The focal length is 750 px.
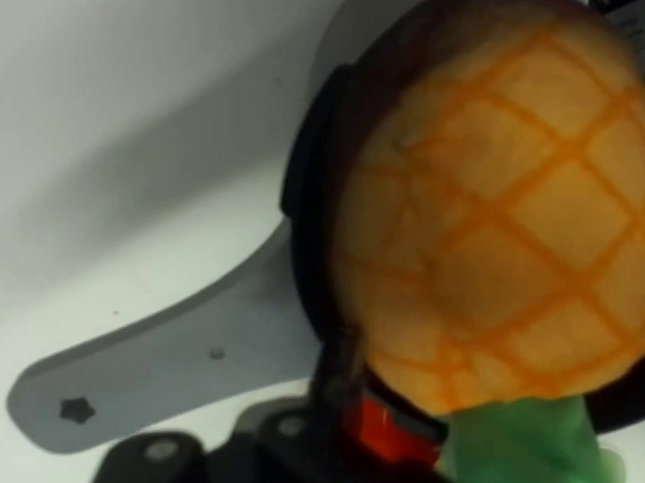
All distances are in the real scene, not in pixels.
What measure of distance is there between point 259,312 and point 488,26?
0.08 m

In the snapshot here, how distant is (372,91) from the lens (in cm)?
15.3

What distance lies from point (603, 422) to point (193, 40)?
0.15 m

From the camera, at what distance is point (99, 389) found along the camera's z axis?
174 millimetres

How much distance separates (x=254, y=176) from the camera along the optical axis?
226mm

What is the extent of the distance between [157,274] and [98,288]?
0.02 metres

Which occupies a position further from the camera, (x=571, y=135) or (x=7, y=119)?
(x=7, y=119)

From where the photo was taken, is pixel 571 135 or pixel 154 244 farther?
pixel 154 244

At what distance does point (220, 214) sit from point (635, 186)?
5.04 inches

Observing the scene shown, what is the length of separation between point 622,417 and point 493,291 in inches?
2.46

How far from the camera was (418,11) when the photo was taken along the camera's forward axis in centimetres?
12.8

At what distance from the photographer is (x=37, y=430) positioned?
7.03 inches

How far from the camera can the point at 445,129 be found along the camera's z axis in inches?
5.46

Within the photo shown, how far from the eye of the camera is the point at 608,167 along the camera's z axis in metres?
0.14

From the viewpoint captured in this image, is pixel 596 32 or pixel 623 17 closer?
pixel 596 32

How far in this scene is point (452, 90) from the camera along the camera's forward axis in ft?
0.46

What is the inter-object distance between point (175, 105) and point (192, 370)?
0.267ft

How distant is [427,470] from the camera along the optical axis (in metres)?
0.10

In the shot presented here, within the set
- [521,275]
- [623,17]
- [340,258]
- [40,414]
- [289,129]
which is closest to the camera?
[521,275]

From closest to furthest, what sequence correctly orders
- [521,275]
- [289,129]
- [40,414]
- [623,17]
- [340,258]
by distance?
[521,275] → [340,258] → [40,414] → [623,17] → [289,129]

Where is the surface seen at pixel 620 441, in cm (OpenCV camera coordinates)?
(11.5, 7.8, 27.7)

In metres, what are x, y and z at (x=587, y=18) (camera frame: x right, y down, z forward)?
(0.055, -0.046, 0.151)

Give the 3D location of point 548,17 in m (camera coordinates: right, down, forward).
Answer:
(0.045, -0.045, 0.146)
